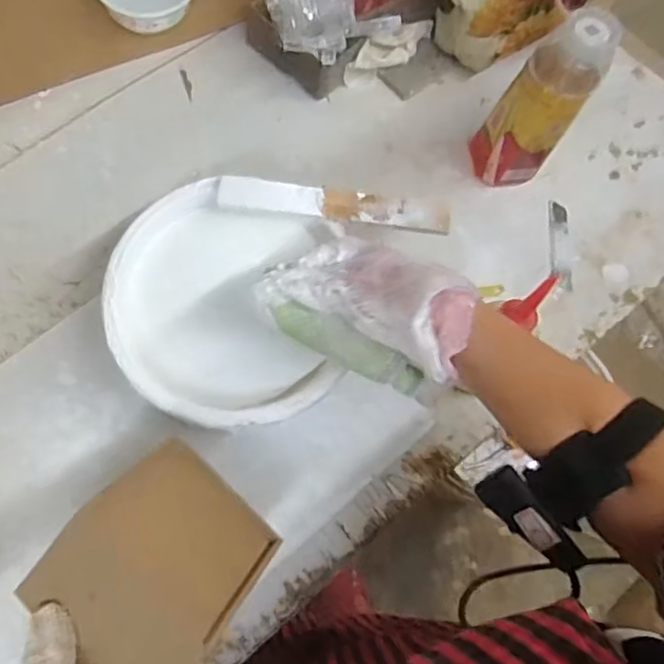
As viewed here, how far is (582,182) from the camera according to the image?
723 mm

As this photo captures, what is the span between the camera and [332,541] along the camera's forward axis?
1.815ft

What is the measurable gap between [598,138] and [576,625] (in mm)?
597

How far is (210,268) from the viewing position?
524mm

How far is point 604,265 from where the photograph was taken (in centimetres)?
68.2

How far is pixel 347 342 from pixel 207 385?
5.47 inches

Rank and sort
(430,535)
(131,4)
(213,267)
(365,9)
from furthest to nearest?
(430,535), (365,9), (131,4), (213,267)

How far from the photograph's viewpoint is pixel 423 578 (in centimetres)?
123.2

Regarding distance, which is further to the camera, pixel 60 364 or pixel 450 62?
pixel 450 62

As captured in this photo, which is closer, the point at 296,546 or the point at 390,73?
the point at 296,546

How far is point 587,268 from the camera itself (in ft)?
2.234

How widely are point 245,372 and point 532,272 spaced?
0.330 metres

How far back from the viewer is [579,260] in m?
0.686

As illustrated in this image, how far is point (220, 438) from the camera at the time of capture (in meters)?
0.540

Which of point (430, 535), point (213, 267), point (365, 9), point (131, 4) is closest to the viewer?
point (213, 267)

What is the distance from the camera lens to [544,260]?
0.683 meters

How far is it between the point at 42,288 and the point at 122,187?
13.4cm

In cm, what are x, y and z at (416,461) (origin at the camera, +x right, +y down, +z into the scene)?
(7.1, 11.5, 58.2)

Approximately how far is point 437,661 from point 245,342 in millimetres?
290

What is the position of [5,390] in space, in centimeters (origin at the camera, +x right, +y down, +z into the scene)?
(-29.8, 5.4, 53.1)

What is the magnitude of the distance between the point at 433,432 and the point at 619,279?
250 millimetres

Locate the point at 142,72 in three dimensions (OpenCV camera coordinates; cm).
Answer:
(-21.3, -29.0, 65.9)

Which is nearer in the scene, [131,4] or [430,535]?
[131,4]
